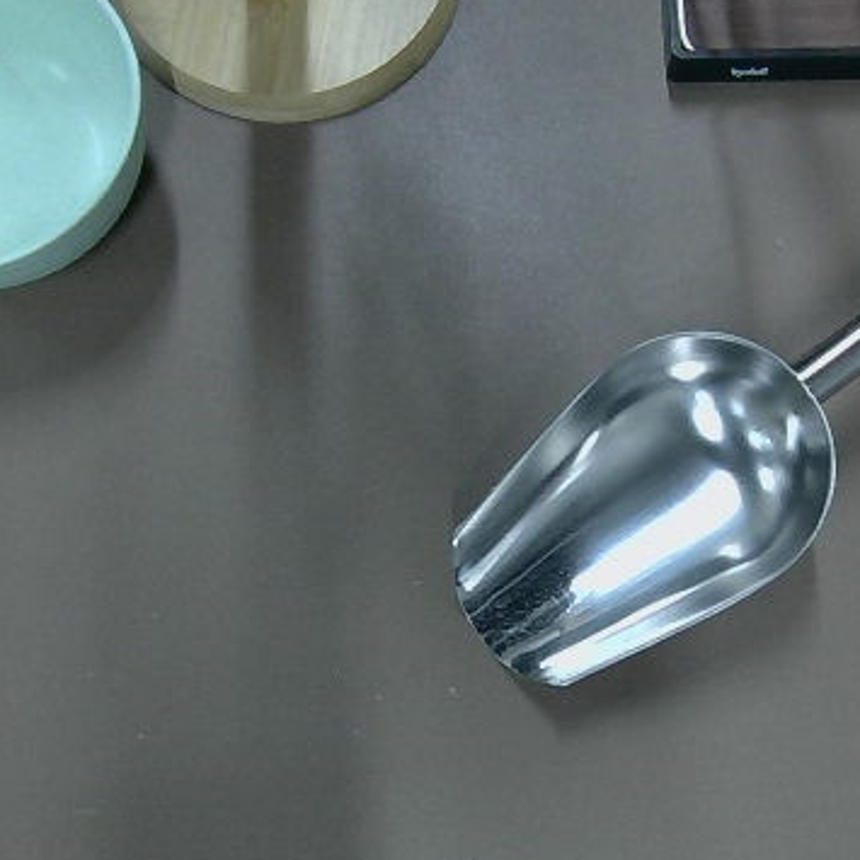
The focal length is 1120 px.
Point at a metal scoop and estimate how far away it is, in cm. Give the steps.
Position in the image: (672, 492)
Edges: (658, 340), (821, 519)
Size in pixels = sqrt((821 - 658)^2 + (519 - 340)^2) = 242 px
Physical size ≈ 8.7 cm
Depth = focal length * physical size / size in pixels = 1120 * 8.7 / 242 = 40.3 cm
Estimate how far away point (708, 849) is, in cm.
41.3
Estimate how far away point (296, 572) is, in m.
0.428
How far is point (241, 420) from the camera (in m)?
0.439
